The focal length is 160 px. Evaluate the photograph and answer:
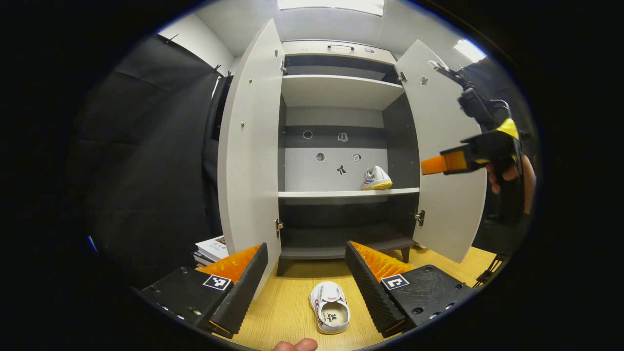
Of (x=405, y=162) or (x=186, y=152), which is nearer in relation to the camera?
(x=405, y=162)

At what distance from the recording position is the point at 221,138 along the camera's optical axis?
0.169m

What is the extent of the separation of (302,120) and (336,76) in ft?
0.923

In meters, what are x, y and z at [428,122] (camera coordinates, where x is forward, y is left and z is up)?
(0.325, -0.339, 0.179)

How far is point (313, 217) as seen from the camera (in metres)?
0.615

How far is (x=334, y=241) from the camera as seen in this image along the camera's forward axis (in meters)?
0.449

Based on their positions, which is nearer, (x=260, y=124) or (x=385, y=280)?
(x=385, y=280)

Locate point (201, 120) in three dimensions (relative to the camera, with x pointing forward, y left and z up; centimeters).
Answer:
(72.5, 67.4, 39.4)

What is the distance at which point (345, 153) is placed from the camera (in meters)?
0.666

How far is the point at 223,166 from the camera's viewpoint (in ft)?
0.551

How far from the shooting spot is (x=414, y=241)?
373 mm

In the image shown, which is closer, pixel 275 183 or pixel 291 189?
pixel 275 183

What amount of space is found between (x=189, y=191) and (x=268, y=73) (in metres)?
0.763

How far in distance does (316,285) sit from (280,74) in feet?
2.436

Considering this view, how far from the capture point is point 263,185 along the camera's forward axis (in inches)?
11.60

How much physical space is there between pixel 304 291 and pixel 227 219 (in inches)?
13.86

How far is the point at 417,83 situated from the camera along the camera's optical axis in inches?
12.51

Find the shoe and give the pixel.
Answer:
[330,307]
